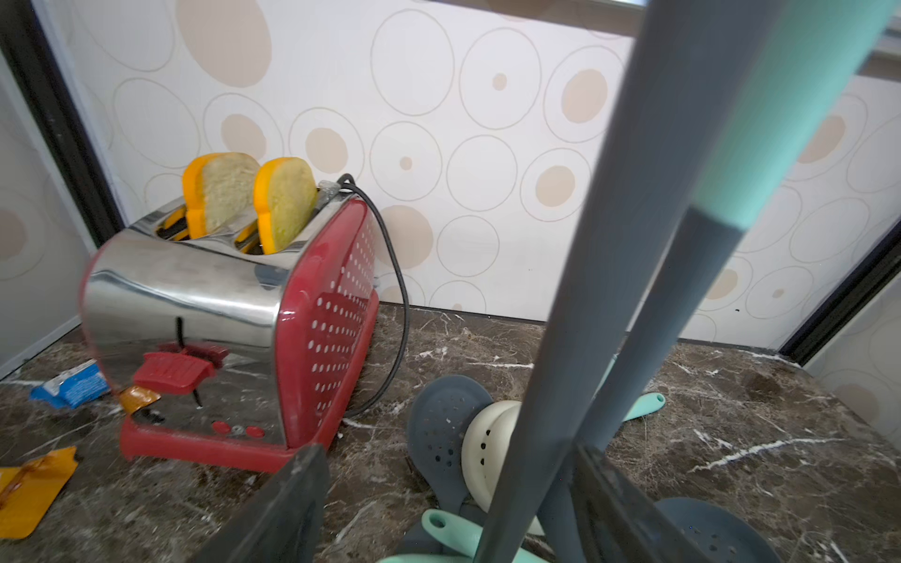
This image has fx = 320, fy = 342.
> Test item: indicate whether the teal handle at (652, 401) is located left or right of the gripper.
right
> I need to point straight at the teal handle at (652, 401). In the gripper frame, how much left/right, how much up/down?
right: 27.6cm, then down: 23.9cm
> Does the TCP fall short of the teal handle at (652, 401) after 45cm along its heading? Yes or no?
no
